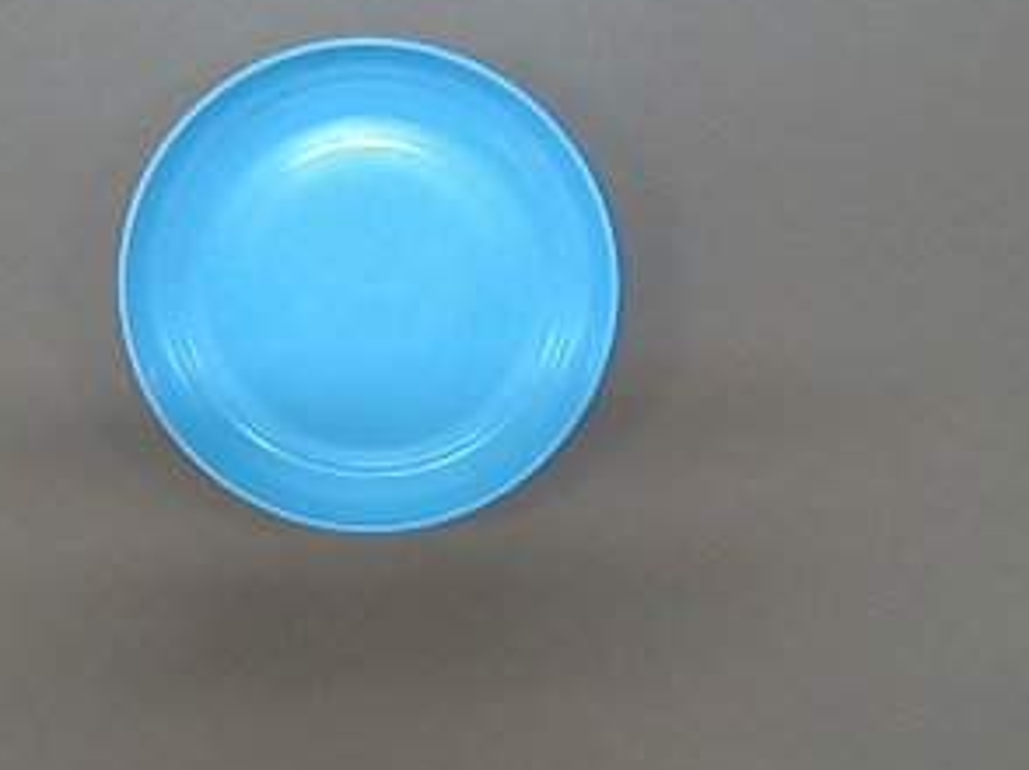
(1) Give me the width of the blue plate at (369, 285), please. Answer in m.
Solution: ~0.199 metres
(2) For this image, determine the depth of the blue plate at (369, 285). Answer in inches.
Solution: ~21.7 inches
